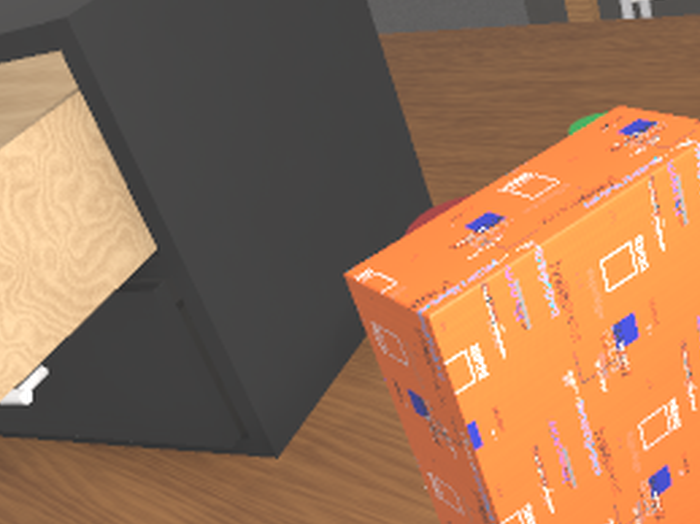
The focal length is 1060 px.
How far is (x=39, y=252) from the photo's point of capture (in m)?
0.581

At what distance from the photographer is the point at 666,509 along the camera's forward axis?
493 millimetres

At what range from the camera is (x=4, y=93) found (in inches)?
30.65

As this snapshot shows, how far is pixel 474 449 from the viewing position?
1.386 ft

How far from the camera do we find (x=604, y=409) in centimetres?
45.4

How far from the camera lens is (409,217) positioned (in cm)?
87.6

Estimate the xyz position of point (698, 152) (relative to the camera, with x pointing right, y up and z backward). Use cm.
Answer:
(14.2, 4.3, -44.2)

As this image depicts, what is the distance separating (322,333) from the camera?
2.506 feet

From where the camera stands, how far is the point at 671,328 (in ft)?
1.514

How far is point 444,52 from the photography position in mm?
1334
